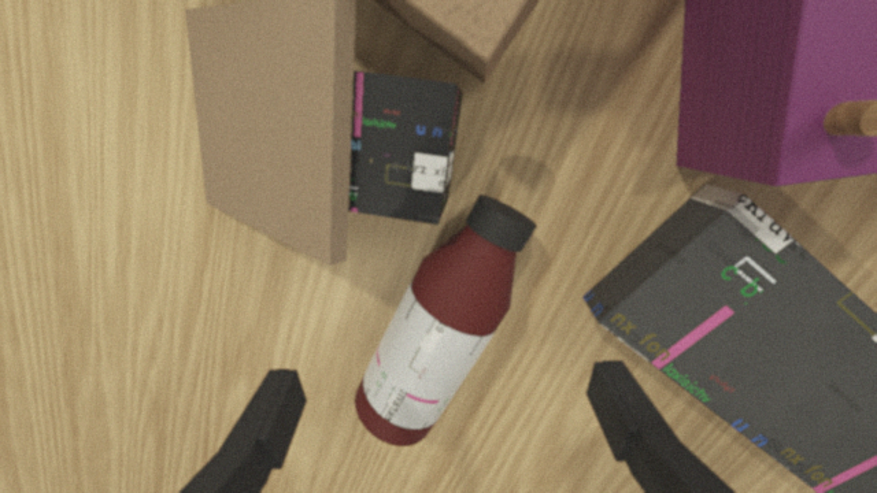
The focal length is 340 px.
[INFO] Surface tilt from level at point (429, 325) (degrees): 22
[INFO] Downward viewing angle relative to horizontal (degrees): 69
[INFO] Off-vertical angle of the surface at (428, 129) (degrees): 90
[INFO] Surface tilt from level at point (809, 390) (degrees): 0
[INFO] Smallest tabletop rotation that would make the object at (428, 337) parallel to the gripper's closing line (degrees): 63
